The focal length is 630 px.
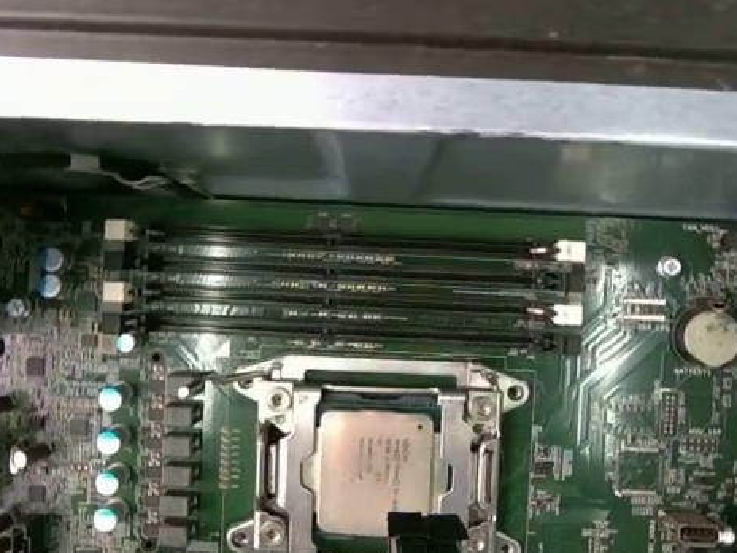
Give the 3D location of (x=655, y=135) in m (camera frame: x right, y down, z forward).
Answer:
(0.033, -0.016, 0.072)

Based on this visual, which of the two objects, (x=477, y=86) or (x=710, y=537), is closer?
(x=477, y=86)

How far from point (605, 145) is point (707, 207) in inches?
5.45

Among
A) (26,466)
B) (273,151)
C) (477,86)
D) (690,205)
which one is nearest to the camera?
(477,86)

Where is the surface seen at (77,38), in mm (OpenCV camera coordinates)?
(-33, -27, 72)

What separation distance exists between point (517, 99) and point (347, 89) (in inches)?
0.77

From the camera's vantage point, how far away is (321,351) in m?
0.219

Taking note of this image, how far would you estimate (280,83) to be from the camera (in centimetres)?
7.2

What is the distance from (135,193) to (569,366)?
0.163 meters

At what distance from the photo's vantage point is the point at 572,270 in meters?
0.210

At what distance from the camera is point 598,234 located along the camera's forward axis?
219mm

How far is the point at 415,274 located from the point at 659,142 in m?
0.148

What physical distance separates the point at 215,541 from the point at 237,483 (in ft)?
0.072

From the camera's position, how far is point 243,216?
0.220m

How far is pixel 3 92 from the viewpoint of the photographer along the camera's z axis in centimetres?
7.2

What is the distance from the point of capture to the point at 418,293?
0.218 meters

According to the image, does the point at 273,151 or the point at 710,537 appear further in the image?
the point at 710,537

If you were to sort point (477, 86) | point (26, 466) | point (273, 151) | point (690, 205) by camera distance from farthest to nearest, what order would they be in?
1. point (26, 466)
2. point (690, 205)
3. point (273, 151)
4. point (477, 86)

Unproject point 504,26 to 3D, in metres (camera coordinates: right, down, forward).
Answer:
(0.015, -0.028, 0.070)

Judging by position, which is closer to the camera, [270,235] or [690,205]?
[690,205]

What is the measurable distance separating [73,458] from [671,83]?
22.3 cm

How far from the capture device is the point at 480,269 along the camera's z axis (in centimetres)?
21.7

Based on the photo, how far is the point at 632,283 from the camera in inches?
8.62
